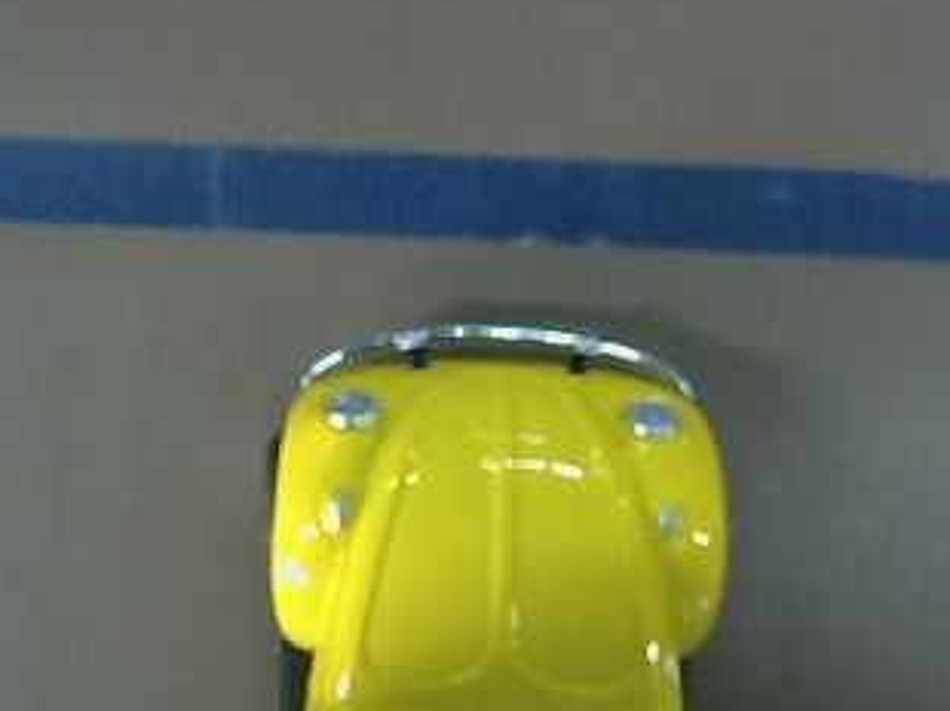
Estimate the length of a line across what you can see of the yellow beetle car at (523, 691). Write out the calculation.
Actual size ≈ 3.5 cm
Edges: (307, 691), (678, 691)
Size in the image = 678 - 307 = 371 px
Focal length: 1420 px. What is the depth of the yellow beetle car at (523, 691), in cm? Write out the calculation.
Distance from the camera = focal length * actual size / size in the image = 1420 * 3.5 / 371 = 13.4 cm
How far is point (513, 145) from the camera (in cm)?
16.6
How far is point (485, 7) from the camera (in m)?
0.17
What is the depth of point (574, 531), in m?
0.14
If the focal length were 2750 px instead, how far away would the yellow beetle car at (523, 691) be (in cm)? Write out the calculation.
Distance from the camera = focal length * actual size / size in the image = 2750 * 3.5 / 371 = 25.9 cm
